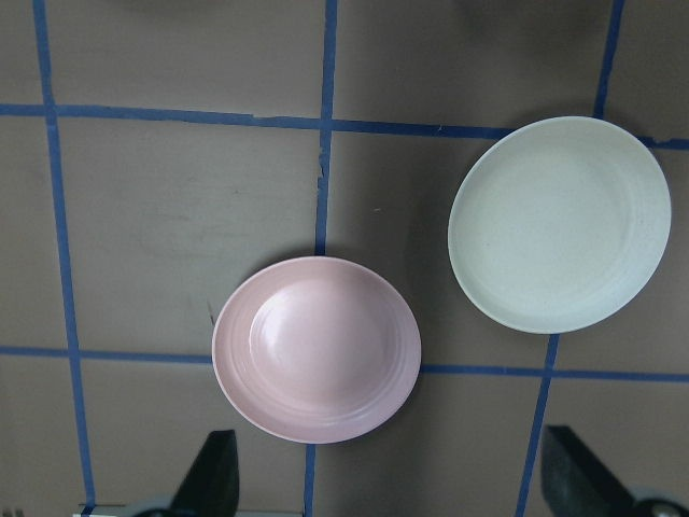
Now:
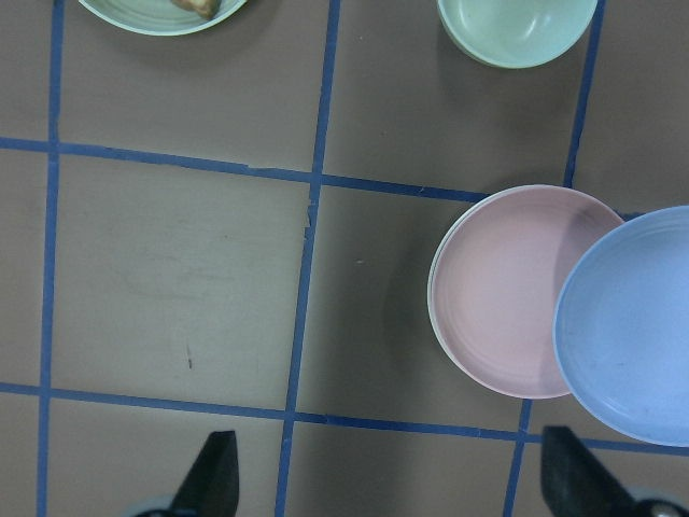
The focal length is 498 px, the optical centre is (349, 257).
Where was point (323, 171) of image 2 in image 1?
[333, 116]
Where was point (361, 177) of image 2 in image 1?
[373, 119]
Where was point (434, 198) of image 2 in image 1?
[453, 138]
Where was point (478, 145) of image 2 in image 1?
[499, 76]
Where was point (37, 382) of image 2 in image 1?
[65, 346]
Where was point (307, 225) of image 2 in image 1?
[319, 175]
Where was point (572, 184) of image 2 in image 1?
[602, 112]
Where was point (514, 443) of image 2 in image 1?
[540, 379]
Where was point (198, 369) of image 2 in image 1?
[222, 326]
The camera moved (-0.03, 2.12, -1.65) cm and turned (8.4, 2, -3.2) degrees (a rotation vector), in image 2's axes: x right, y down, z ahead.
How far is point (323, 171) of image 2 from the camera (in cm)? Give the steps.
In image 1: (333, 116)
Lens distortion: small
Corrected for the turn = (333, 116) rotated by (-8.4, -2, 3.2) degrees = (322, 191)
Disparity in y = 191 - 171 = 20 px
Pixels from centre = 191 - 257 = -66 px
Depth = (focal length * move down - pixels from centre * move ahead) / disparity = (498 * 2.12 - (-66) * (-1.65)) / 20 = (1055.76 - 108.9) / 20 = 946.86 / 20 = 47.3 cm
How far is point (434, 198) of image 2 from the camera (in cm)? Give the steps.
In image 1: (453, 138)
Lens distortion: small
Corrected for the turn = (453, 138) rotated by (-8.4, -2, 3.2) degrees = (437, 219)
Disparity in y = 219 - 198 = 21 px
Pixels from centre = 219 - 257 = -38 px
Depth = (focal length * move down - pixels from centre * move ahead) / disparity = (498 * 2.12 - (-38) * (-1.65)) / 21 = (1055.76 - 62.7) / 21 = 993.06 / 21 = 47.3 cm
